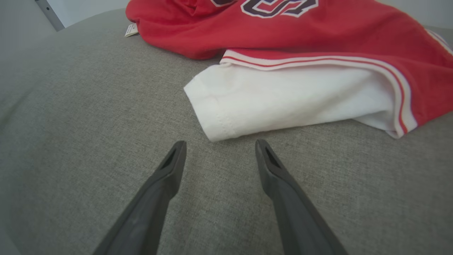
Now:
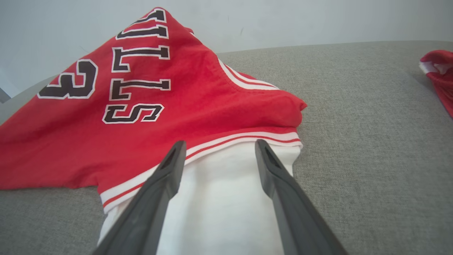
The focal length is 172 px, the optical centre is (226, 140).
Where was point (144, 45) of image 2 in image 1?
out of view
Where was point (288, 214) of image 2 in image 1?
on the gripper
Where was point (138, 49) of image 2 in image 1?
out of view
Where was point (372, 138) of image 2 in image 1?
out of view
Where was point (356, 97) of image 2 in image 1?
out of view
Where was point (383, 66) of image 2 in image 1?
out of view
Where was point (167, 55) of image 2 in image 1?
out of view
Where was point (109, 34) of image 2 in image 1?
out of view
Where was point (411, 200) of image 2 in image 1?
out of view
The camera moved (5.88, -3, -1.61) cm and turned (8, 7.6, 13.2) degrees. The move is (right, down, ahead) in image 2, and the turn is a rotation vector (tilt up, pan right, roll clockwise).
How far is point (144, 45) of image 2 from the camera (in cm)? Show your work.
Match in image 1: out of view, so can't triangulate
Estimated depth ≈ 16.7 cm
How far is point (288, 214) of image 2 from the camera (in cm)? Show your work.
Match in image 1: it moves with the camera, so can't triangulate
Estimated depth ≈ 6.7 cm
